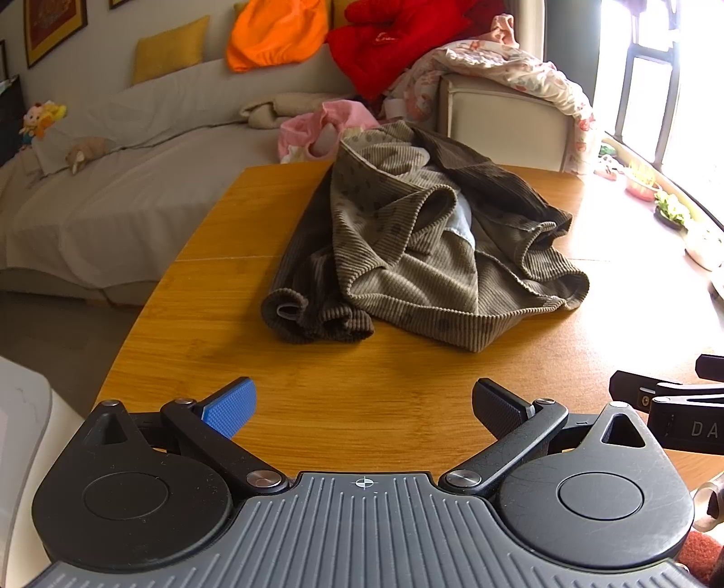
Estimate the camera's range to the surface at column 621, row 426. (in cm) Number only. 7.4
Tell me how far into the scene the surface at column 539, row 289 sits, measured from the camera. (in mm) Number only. 276
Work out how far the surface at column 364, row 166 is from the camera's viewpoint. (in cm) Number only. 33.5
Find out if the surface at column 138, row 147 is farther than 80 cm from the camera Yep.
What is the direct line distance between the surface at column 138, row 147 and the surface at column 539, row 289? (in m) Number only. 1.467
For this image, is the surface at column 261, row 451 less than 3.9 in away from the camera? Nope.
